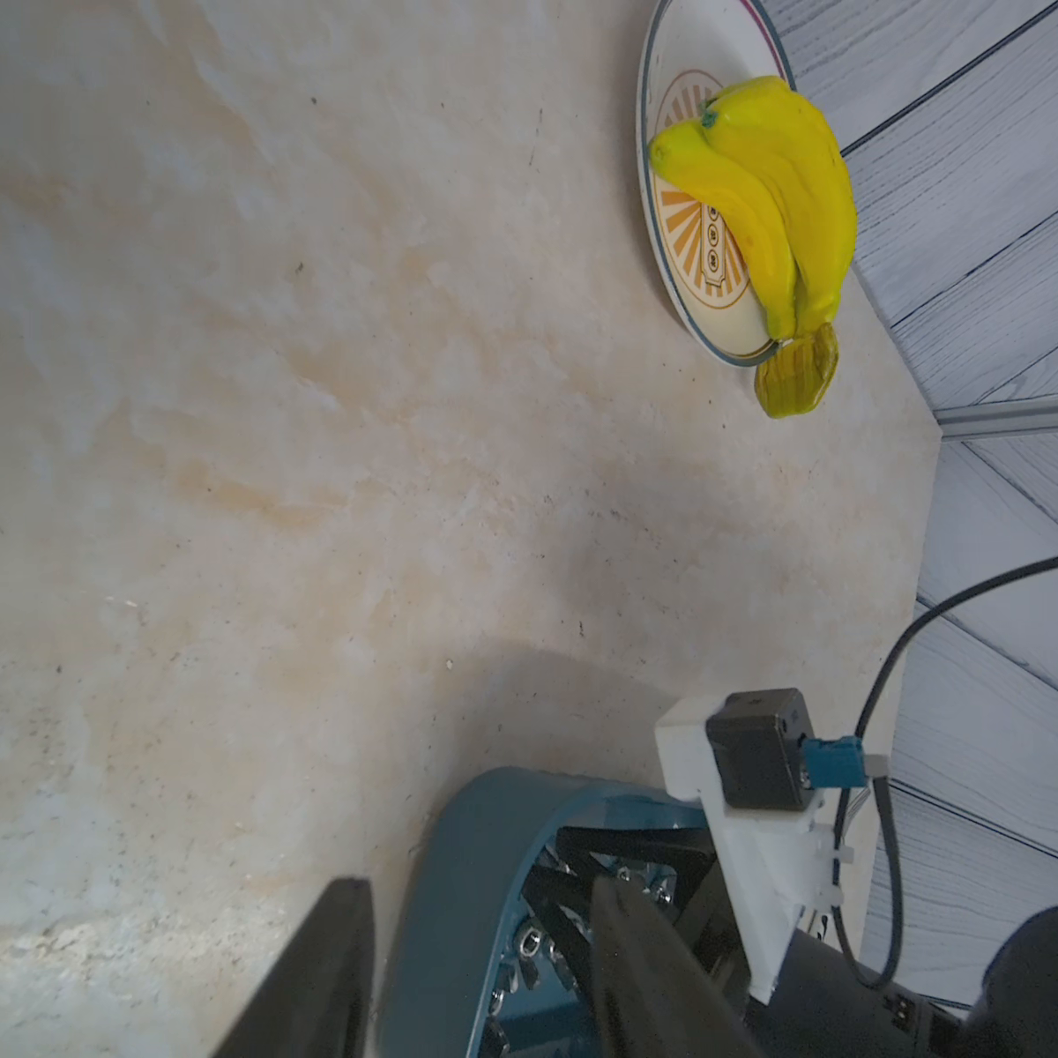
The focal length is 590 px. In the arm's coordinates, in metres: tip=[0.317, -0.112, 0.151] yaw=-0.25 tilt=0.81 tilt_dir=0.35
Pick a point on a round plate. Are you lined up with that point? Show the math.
Round plate: at (713, 46)
Spot straight below the gripper: (193, 695)
Gap right in the image ~ 0.294 m
Gap up in the image ~ 0.318 m
Image right, in the arm's axes = (cos(yaw), sin(yaw)) = (cos(-0.25), sin(-0.25)) = (0.969, -0.247)
Image up, in the arm's axes = (-sin(yaw), cos(yaw)) = (0.247, 0.969)
Move = gap right * image right + gap up * image up = 0.294 * (0.969, -0.247) + 0.318 * (0.247, 0.969) = (0.363, 0.236) m
Goal = tip + move = (0.317, -0.112) + (0.363, 0.236) = (0.680, 0.124) m
Length of the move = sqrt(0.363**2 + 0.236**2) = 0.433 m
Lined up (within 0.02 m)? 0.433 >= 0.02, so no
